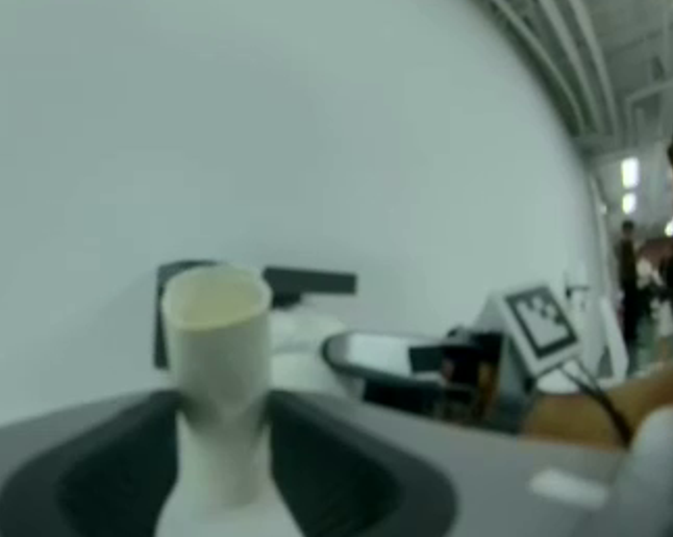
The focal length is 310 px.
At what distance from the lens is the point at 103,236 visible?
225 millimetres

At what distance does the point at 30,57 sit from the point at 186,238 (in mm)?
259

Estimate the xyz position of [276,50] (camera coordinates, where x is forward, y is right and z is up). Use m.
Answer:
(0.390, -0.067, 0.313)

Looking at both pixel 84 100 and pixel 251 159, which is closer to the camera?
pixel 84 100

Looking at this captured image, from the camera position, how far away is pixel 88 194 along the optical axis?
216mm

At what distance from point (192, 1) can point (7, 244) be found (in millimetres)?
388

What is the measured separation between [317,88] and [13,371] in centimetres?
51.4

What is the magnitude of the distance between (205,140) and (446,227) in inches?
19.44

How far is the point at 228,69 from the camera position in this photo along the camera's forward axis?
330 mm

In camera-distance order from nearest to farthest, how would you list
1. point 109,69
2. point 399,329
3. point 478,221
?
point 109,69
point 399,329
point 478,221

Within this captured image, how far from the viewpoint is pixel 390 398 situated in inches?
9.50

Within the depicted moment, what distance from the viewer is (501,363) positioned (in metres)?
0.21

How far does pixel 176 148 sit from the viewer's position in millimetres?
279

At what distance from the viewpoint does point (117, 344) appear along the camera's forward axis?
0.754 feet

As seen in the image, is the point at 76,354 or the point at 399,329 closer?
the point at 76,354

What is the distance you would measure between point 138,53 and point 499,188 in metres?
0.94

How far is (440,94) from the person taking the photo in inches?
29.13

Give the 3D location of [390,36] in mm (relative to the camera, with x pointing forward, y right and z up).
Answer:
(632, 156, 509)

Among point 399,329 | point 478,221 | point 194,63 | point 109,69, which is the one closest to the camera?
point 109,69

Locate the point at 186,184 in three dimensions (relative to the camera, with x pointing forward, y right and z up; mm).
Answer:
(285, -148, 86)

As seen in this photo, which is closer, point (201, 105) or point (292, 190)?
point (201, 105)

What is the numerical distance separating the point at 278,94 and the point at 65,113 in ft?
0.88

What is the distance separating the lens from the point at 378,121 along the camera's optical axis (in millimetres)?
528
